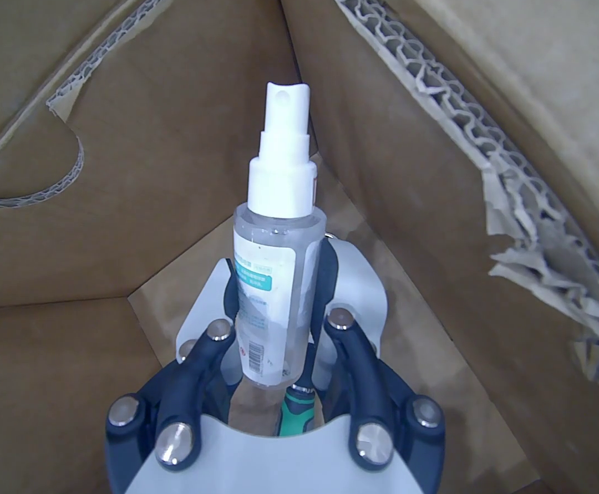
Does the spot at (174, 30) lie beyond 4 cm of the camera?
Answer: Yes.
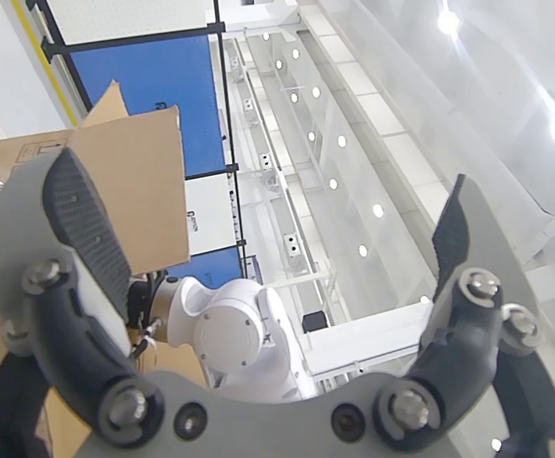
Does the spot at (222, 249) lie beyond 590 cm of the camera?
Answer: No.
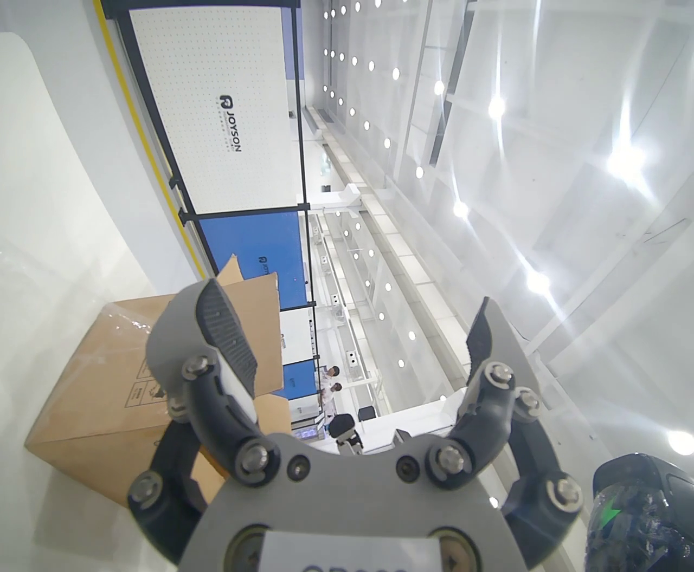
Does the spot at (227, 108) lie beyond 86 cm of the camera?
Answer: Yes.
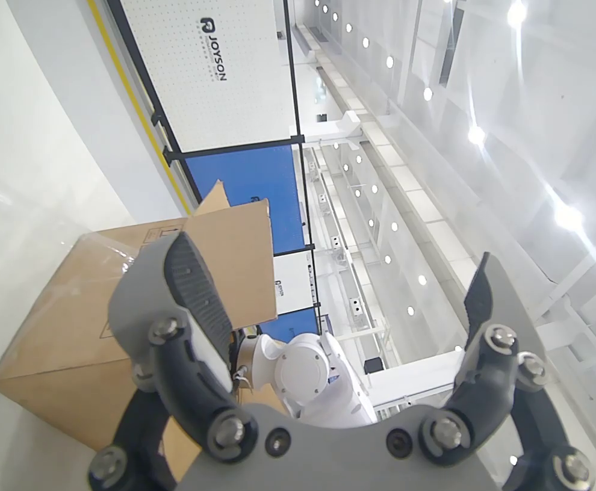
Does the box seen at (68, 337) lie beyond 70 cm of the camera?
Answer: No.
